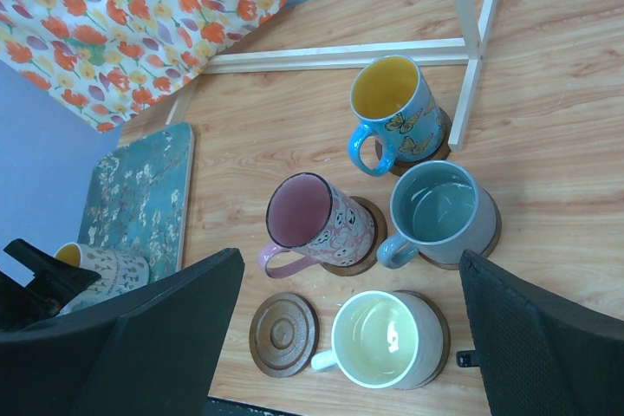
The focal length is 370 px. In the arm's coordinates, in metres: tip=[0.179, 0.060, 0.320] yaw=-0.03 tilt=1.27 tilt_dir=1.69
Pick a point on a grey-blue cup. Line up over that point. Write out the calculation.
Grey-blue cup: at (442, 205)
Going straight down, the gripper lands at: (476, 315)
Gap right in the picture ~ -0.025 m
Gap up in the picture ~ 0.128 m
Picture right, in the arm's axes = (cos(yaw), sin(yaw)) = (cos(-0.03), sin(-0.03)) = (1.000, -0.030)
Picture up, in the arm's axes = (-sin(yaw), cos(yaw)) = (0.030, 1.000)
Move = gap right * picture right + gap up * picture up = -0.025 * (1.000, -0.030) + 0.128 * (0.030, 1.000) = (-0.021, 0.129) m
Goal = tip + move = (0.179, 0.060) + (-0.021, 0.129) = (0.158, 0.189) m
Length of the move = sqrt((-0.021)**2 + 0.129**2) = 0.131 m
Lined up already (within 0.02 m)? 0.131 >= 0.02, so no
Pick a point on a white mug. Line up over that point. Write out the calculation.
White mug: at (384, 353)
Going straight down, the gripper lands at: (476, 315)
Gap right in the picture ~ -0.109 m
Gap up in the picture ~ -0.039 m
Picture right, in the arm's axes = (cos(yaw), sin(yaw)) = (cos(-0.03), sin(-0.03)) = (1.000, -0.030)
Picture up, in the arm's axes = (-sin(yaw), cos(yaw)) = (0.030, 1.000)
Move = gap right * picture right + gap up * picture up = -0.109 * (1.000, -0.030) + (-0.039) * (0.030, 1.000) = (-0.110, -0.036) m
Goal = tip + move = (0.179, 0.060) + (-0.110, -0.036) = (0.069, 0.024) m
Length of the move = sqrt((-0.110)**2 + (-0.036)**2) = 0.116 m
Lined up already (within 0.02 m)? 0.116 >= 0.02, so no
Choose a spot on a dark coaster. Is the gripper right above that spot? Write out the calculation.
Dark coaster: at (284, 327)
Going straight down, the gripper lands at: (476, 315)
Gap right in the picture ~ -0.254 m
Gap up in the picture ~ -0.009 m
Picture right, in the arm's axes = (cos(yaw), sin(yaw)) = (cos(-0.03), sin(-0.03)) = (1.000, -0.030)
Picture up, in the arm's axes = (-sin(yaw), cos(yaw)) = (0.030, 1.000)
Move = gap right * picture right + gap up * picture up = -0.254 * (1.000, -0.030) + (-0.009) * (0.030, 1.000) = (-0.254, -0.001) m
Goal = tip + move = (0.179, 0.060) + (-0.254, -0.001) = (-0.075, 0.059) m
Length of the move = sqrt((-0.254)**2 + (-0.001)**2) = 0.254 m
Lined up (within 0.02 m)? 0.254 >= 0.02, so no
